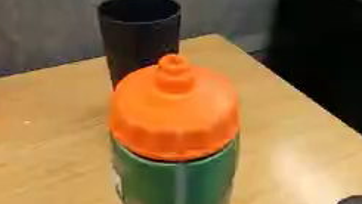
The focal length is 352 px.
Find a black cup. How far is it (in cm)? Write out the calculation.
Position in the image: (136, 31)
Edge pixels: (102, 43), (179, 29)
Size in the image = √((179 − 102)² + (43 − 29)²) = 78 px
Real size ≈ 8.1 cm
Distance = focal length × real size ÷ size in the image = 352 × 8.1 ÷ 78 = 36.6 cm
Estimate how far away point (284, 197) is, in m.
0.401
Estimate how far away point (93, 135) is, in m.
0.478
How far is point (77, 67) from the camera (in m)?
0.620
